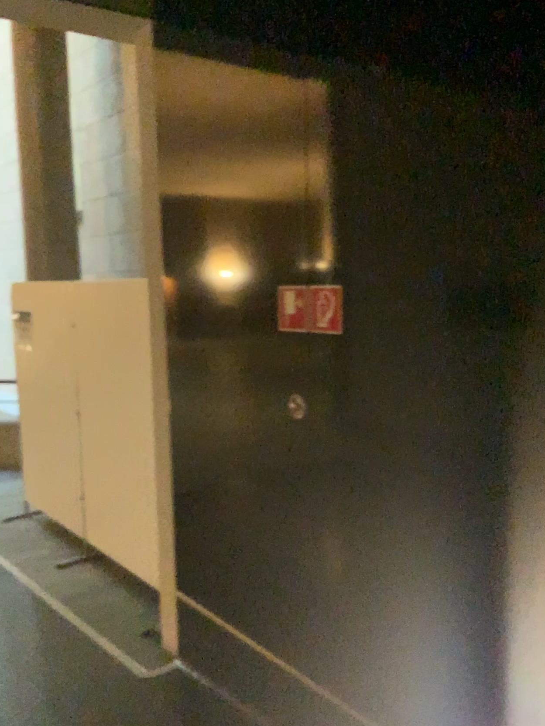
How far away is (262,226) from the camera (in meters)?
2.47

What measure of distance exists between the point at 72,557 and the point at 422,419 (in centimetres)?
357

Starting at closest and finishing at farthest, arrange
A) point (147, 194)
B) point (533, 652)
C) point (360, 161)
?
point (533, 652) < point (360, 161) < point (147, 194)

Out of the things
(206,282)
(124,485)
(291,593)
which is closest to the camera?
(291,593)

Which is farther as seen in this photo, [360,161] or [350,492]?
[350,492]

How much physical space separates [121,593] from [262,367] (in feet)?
7.65

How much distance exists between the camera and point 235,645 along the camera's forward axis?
9.84ft

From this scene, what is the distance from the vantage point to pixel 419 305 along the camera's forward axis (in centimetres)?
194

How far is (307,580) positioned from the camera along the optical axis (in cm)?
246

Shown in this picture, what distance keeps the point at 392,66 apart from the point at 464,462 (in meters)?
1.09

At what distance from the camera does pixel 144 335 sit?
13.7 ft

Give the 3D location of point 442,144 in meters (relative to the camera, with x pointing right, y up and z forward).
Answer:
(0.43, 0.56, 1.82)

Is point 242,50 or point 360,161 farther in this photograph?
point 242,50

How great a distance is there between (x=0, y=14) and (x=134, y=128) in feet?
2.32

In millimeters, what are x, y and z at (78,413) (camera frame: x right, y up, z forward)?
(-1335, -347, 4837)

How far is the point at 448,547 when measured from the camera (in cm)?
193

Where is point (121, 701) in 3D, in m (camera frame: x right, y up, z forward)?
(-0.62, -1.40, 2.88)

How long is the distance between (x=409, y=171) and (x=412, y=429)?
0.72 metres

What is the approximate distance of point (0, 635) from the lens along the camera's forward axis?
351 cm

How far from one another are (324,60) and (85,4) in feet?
3.69

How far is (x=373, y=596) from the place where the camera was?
2.18 metres

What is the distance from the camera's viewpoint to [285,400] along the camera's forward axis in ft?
8.08

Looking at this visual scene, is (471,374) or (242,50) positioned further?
(242,50)
